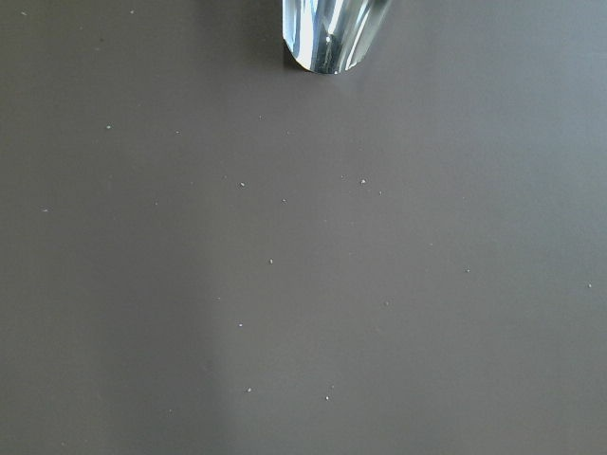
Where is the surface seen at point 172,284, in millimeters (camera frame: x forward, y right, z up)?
(367, -111, -49)

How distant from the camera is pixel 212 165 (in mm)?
367

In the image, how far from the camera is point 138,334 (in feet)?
1.200

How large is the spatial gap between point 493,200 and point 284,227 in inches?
7.30

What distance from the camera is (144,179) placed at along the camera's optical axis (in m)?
0.363

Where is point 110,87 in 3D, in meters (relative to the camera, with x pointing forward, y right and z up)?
(0.359, -0.159, 0.113)

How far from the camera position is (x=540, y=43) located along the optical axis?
0.384 m

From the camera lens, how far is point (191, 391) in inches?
14.58

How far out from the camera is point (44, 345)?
1.183ft

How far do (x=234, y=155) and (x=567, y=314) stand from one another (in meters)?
0.327

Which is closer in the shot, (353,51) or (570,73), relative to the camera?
(353,51)

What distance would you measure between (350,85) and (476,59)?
0.372ft

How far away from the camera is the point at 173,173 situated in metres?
0.364

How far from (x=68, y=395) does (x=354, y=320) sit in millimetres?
246

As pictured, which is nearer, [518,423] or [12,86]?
[12,86]

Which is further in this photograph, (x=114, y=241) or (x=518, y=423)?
(x=518, y=423)

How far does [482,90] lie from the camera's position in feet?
1.252

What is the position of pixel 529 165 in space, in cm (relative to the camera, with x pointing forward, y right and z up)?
(38.7, 19.9, 5.4)

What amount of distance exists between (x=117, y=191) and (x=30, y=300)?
0.113 metres

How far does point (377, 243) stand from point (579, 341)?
0.206 m

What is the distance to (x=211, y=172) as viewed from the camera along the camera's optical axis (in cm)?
36.7
